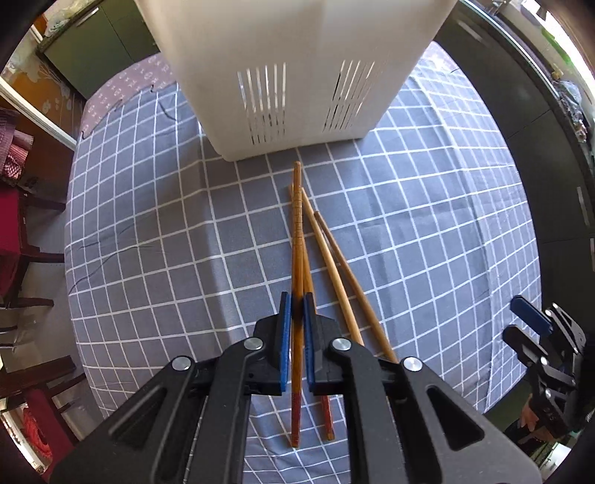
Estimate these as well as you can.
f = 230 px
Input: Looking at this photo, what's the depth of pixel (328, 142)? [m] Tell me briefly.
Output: Pixel (328, 142) is at a depth of 0.183 m.
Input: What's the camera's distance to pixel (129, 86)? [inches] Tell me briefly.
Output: Pixel (129, 86) sits 7.4 in from the camera.
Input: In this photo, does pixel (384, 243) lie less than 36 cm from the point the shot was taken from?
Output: Yep
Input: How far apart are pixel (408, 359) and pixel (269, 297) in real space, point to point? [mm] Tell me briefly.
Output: As the crow flies, pixel (408, 359) to pixel (269, 297) is 115 mm.
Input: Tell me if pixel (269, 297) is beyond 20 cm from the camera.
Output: Nope
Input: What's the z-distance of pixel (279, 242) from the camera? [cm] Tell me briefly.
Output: Pixel (279, 242) sits 17.1 cm from the camera.
